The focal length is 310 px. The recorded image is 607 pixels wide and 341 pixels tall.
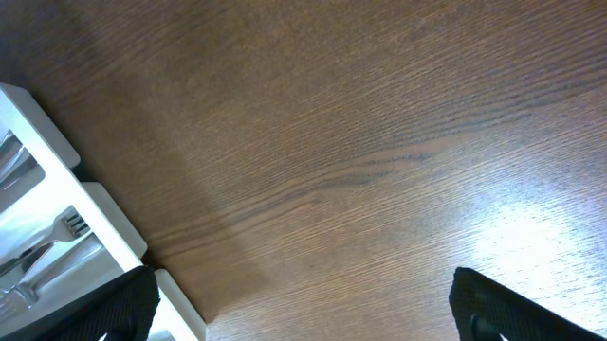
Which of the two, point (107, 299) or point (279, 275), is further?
point (279, 275)

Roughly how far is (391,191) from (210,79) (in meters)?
0.176

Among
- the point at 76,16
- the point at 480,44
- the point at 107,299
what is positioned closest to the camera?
the point at 107,299

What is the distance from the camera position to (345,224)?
267mm

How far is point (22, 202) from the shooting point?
0.918 feet

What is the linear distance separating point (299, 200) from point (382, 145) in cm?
8.4

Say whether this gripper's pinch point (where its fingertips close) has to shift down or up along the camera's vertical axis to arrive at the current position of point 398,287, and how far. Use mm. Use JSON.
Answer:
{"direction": "down", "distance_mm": 71}

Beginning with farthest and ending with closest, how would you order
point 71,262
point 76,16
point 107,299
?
point 71,262 > point 76,16 > point 107,299

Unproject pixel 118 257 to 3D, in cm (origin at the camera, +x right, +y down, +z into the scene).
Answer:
(-14.9, 7.2, 24.9)

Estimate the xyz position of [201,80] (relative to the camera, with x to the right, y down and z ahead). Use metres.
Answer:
(-0.082, -0.073, 0.255)

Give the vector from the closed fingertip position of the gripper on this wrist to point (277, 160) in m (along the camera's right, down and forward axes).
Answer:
(-0.020, -0.042, 0.167)

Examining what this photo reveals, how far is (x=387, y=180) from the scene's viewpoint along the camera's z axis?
0.830 ft

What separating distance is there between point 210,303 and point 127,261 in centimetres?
9.6

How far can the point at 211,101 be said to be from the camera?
0.845 ft

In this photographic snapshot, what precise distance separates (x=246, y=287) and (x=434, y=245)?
177 mm

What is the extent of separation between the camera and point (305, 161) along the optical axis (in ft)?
0.848

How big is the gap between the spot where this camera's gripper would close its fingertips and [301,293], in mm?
210

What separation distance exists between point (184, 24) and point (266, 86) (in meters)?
0.083

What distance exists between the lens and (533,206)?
0.793ft

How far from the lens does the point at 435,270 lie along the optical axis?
265 millimetres

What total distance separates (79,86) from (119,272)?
0.183m

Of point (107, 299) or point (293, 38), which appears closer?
point (107, 299)

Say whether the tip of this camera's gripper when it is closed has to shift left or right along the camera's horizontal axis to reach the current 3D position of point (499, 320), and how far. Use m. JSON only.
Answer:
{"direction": "right", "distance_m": 0.047}

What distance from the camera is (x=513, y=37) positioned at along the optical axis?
0.217m

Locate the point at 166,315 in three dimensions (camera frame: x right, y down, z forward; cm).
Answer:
(-11.2, 12.3, 25.6)

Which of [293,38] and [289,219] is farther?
[289,219]

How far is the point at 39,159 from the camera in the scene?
237mm
